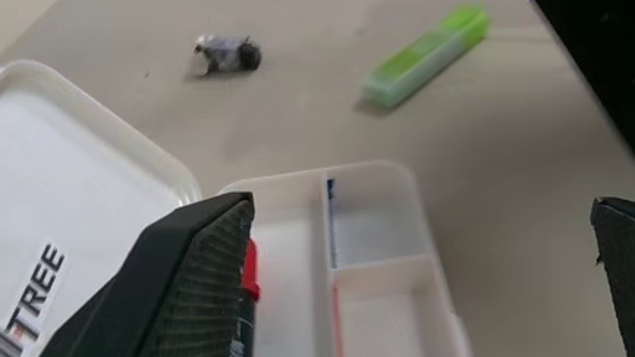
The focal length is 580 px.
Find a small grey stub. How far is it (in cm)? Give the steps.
Pixel: (226, 52)
Edge pixels: (192, 56), (260, 56)
Span in the image = 260 − 192 = 68 px
Real span ≈ 4.3 cm
Distance from the camera = focal length × real span / span in the image = 580 × 4.3 / 68 = 36.7 cm
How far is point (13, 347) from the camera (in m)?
0.143
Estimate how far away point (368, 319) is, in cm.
20.3
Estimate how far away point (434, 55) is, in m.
0.339
